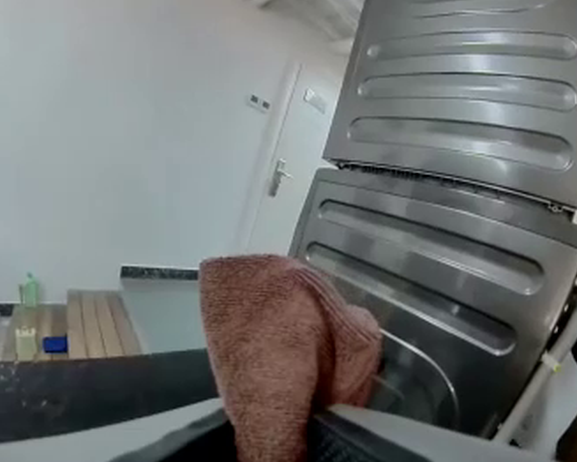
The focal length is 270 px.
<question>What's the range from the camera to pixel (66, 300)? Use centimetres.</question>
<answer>140.2 centimetres</answer>
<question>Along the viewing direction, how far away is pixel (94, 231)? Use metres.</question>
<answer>1.489 metres</answer>
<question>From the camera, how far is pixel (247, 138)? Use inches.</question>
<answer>80.9 inches</answer>
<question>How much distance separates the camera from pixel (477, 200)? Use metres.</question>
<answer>0.358 metres</answer>
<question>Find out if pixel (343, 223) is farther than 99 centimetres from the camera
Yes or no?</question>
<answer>No</answer>
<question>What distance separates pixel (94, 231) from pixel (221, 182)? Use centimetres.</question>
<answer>97.5 centimetres</answer>
